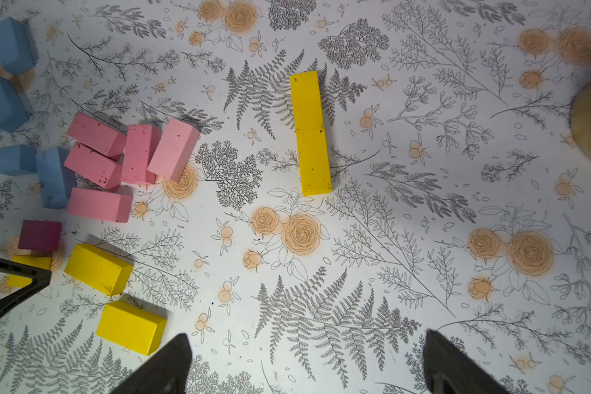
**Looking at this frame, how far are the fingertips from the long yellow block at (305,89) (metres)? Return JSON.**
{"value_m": 0.229}

